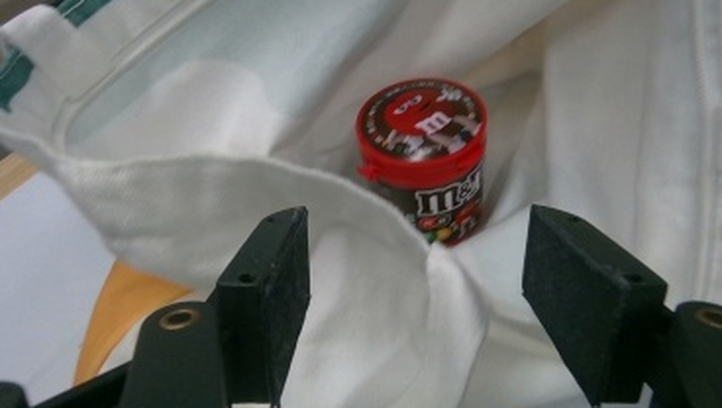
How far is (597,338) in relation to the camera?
7.2 cm

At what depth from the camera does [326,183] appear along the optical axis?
108mm

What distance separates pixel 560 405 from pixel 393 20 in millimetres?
194

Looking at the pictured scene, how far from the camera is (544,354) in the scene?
15.1 cm

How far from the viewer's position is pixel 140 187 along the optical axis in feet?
0.310

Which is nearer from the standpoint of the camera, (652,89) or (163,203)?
(163,203)

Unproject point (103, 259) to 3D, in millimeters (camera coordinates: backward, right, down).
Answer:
(-284, -170, 37)

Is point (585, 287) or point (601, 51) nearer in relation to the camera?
point (585, 287)

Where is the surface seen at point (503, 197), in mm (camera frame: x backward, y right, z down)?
(-241, 81, -4)

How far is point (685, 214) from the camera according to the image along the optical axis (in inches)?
6.38

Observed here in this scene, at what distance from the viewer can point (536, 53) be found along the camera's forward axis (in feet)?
0.988

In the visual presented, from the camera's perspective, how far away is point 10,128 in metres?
0.152

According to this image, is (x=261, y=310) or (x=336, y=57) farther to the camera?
(x=336, y=57)

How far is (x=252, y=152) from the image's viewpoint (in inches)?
8.23

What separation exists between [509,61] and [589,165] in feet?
0.397

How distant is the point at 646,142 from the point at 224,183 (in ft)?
0.541

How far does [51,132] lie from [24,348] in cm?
15.5

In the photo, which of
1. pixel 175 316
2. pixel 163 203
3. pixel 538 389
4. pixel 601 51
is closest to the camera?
pixel 175 316

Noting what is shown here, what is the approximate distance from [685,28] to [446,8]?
0.105m

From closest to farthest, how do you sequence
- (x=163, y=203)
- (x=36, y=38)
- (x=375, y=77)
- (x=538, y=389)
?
(x=163, y=203)
(x=538, y=389)
(x=36, y=38)
(x=375, y=77)

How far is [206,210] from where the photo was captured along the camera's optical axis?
102 millimetres

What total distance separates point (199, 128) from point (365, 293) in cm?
13.5

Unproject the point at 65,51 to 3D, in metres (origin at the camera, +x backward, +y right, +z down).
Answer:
(-0.179, -0.121, -0.062)
